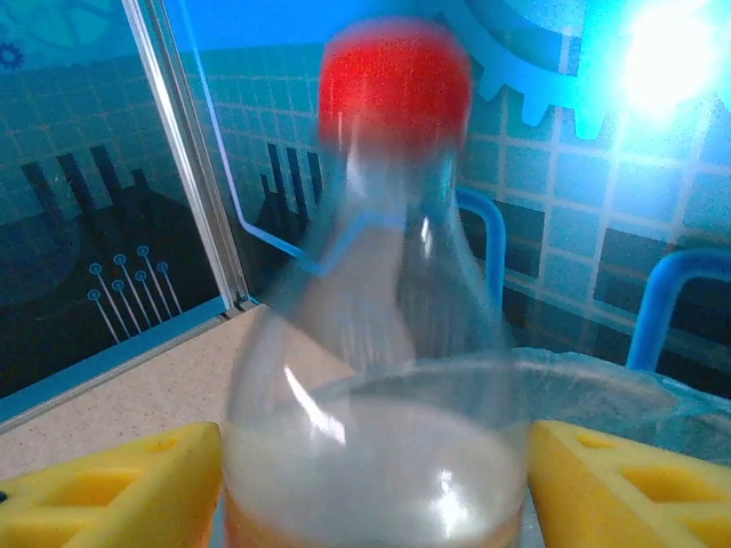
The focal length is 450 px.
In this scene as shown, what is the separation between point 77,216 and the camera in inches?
25.41

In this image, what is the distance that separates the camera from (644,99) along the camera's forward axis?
230 millimetres

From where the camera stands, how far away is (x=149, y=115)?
2.176ft

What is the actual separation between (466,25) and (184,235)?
61.0cm

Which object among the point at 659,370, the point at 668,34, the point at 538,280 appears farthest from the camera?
the point at 538,280

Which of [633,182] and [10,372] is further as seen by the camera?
[10,372]

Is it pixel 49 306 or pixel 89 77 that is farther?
pixel 49 306

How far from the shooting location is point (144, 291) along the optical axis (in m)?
0.74

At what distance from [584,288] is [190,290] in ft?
2.23

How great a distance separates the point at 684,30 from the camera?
207 mm

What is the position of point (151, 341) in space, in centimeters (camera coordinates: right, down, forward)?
(-37.2, 10.9, 76.7)

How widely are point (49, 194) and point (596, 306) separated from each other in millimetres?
688

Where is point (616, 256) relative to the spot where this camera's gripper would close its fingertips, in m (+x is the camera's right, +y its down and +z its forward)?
(0.153, -0.048, 0.182)

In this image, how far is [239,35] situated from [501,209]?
37.1 centimetres

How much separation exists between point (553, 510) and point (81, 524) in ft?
0.25

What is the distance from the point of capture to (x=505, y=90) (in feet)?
0.94

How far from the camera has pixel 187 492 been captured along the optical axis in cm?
7.7

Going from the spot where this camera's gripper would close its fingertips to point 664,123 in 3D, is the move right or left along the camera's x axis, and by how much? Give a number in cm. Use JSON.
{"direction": "right", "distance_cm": 15.1}

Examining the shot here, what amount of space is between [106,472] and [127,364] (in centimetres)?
72.4

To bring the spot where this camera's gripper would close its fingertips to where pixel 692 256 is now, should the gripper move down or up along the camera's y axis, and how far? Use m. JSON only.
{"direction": "up", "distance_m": 0.047}

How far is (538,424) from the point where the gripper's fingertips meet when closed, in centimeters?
3.3

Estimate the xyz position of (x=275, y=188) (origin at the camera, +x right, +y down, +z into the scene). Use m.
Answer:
(-0.118, -0.116, 0.580)

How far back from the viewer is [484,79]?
0.29 m

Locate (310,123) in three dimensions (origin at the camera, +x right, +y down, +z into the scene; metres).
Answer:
(-0.060, -0.162, 0.466)

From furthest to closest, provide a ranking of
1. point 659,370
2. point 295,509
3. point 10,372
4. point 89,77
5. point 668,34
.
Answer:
point 10,372 → point 89,77 → point 659,370 → point 668,34 → point 295,509

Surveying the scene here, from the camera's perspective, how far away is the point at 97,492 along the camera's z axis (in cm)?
7.2

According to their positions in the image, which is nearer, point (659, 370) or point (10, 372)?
point (659, 370)
